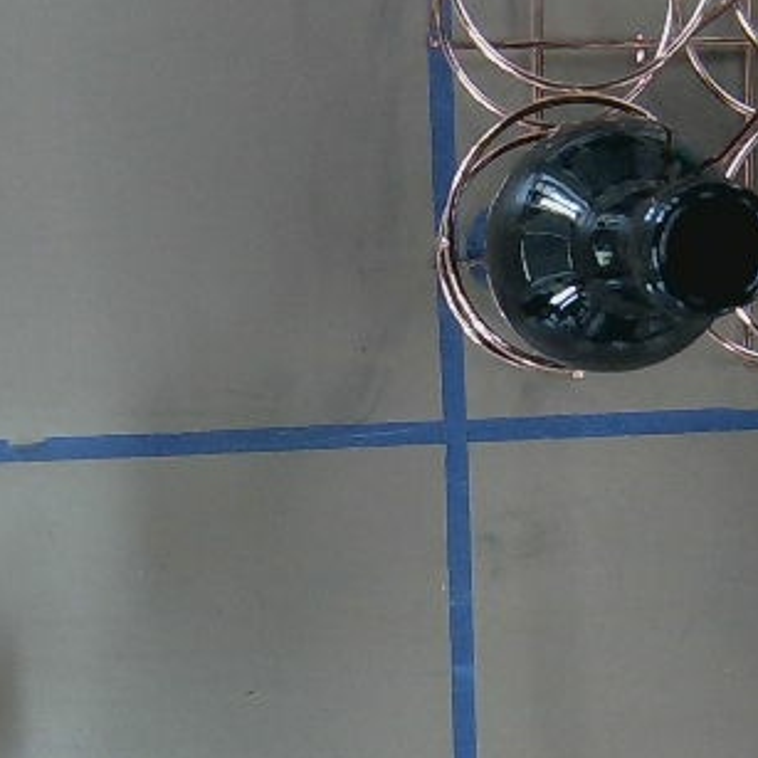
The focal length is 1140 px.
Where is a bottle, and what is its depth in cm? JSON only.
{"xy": [603, 295], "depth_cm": 29.6}
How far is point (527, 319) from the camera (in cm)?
32.3
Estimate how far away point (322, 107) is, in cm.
46.9
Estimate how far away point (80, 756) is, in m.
0.499
